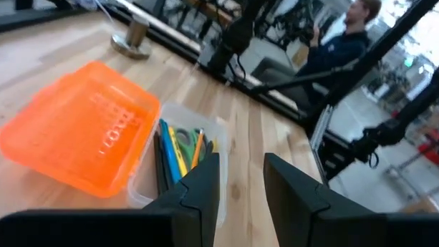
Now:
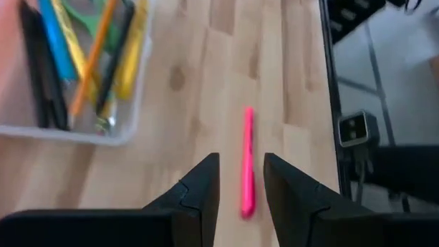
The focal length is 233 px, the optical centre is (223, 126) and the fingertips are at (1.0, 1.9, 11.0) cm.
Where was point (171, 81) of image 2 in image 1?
[232, 193]
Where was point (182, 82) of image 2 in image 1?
[239, 195]
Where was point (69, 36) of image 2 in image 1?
[179, 156]
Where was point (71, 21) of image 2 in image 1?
[179, 148]
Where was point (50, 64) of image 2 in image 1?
[168, 170]
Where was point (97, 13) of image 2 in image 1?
[191, 144]
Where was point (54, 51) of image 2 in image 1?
[170, 163]
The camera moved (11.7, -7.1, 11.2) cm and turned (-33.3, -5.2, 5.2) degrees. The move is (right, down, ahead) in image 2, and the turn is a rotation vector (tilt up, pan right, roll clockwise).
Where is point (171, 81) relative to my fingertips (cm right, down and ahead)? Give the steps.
Same point in image 1: (232, 193)
Lens distortion: small
Without the rotation = (232, 193) rotated by (33.3, 5.2, -5.2) degrees = (254, 52)
Parallax in x = 254 − 171 = 83 px
Pixels from centre = 254 − 223 = 31 px
Depth = (focal length × move right − pixels from centre × move ahead) ÷ parallax = (233 × 11.7 − 31 × 11.2) ÷ 83 = (2726.1 − 347.2) ÷ 83 = 2378.9 ÷ 83 = 28.7 cm
Right of the camera = (x − centre x) × depth ÷ focal length = (171 − 223) × 28.7 ÷ 233 = -6.4 cm
Down from the camera = (y − centre y) × depth ÷ focal length = (81 − 126) × 28.7 ÷ 233 = -5.5 cm
From the fingertips = (right, down, depth) − fingertips = (-6.4, -5.5, 28.7) − (1.0, 1.9, 11.0) = (-7.4, -7.4, 17.7) cm
Would closing now pinch that exact spot? no
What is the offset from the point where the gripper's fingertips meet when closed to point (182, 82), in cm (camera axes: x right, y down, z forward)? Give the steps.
Same point in image 1: (239, 195)
Lens distortion: small
Without the rotation = (239, 195) rotated by (33.3, 5.2, -5.2) degrees = (261, 53)
Parallax in x = 261 − 182 = 79 px
Pixels from centre = 261 − 223 = 38 px
Depth = (focal length × move right − pixels from centre × move ahead) ÷ parallax = (233 × 11.7 − 38 × 11.2) ÷ 79 = (2726.1 − 425.6) ÷ 79 = 2300.5 ÷ 79 = 29.1 cm
Right of the camera = (x − centre x) × depth ÷ focal length = (182 − 223) × 29.1 ÷ 233 = -5.1 cm
Down from the camera = (y − centre y) × depth ÷ focal length = (82 − 126) × 29.1 ÷ 233 = -5.5 cm
From the fingertips = (right, down, depth) − fingertips = (-5.1, -5.5, 29.1) − (1.0, 1.9, 11.0) = (-6.1, -7.4, 18.1) cm
Would closing now pinch that exact spot? no
